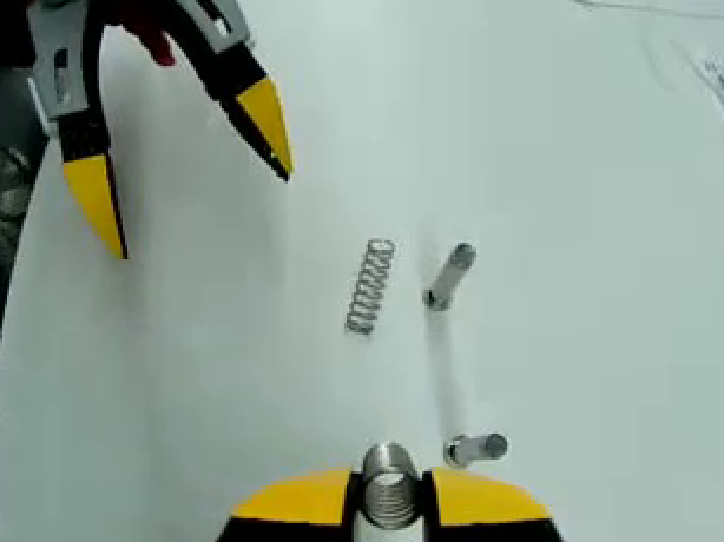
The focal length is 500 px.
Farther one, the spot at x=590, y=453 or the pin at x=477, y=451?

The spot at x=590, y=453

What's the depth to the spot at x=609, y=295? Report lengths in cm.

28.1 centimeters

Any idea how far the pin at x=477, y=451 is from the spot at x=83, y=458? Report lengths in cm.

20.0 centimeters

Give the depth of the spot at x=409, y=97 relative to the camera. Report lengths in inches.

12.9 inches

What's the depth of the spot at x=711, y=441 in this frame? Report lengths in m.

0.247 meters

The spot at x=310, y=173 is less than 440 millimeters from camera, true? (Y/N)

Y

